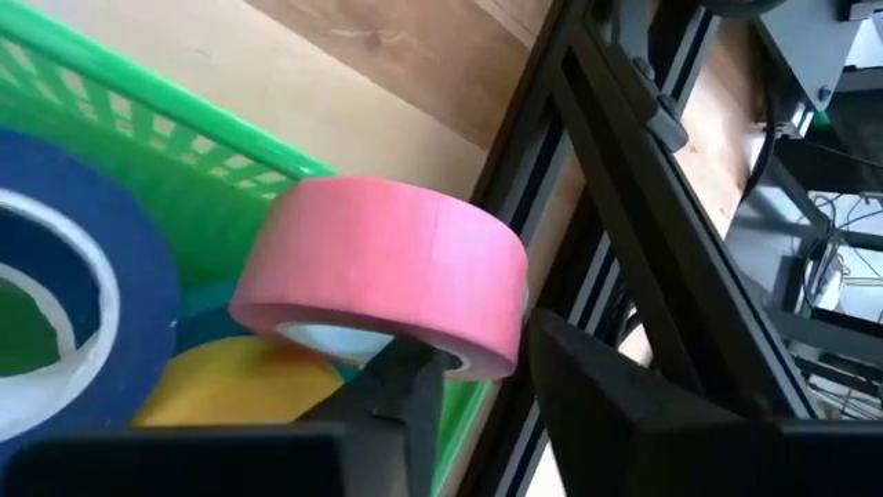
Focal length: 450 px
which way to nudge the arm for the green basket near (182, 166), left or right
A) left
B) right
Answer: A
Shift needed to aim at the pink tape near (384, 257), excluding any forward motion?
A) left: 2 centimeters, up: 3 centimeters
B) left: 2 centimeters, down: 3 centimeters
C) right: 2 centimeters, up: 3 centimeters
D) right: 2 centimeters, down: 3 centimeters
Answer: A
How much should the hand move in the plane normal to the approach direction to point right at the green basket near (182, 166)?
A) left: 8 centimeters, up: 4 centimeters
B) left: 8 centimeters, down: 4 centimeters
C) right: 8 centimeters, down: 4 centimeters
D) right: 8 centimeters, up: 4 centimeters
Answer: A
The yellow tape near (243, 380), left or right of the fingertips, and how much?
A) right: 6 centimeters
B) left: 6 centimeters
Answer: B
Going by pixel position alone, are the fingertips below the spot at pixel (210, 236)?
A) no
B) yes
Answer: B
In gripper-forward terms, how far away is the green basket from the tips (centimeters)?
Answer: 2 centimeters
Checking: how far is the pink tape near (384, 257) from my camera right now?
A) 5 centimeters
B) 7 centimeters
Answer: B
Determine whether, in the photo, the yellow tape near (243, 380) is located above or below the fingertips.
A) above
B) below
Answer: B
